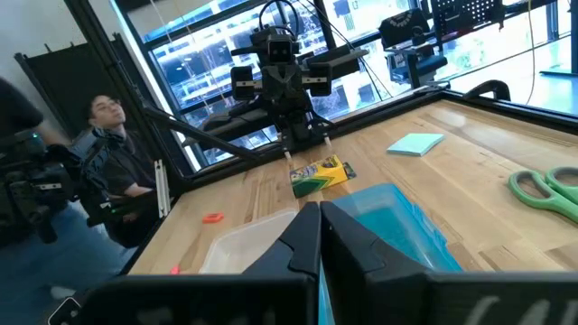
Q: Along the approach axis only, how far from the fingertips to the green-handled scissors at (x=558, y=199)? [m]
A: approximately 0.179 m
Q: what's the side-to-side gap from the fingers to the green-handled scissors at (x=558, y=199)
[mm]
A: 268 mm right
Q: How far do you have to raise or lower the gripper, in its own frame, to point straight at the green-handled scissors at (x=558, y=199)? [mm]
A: 89 mm down
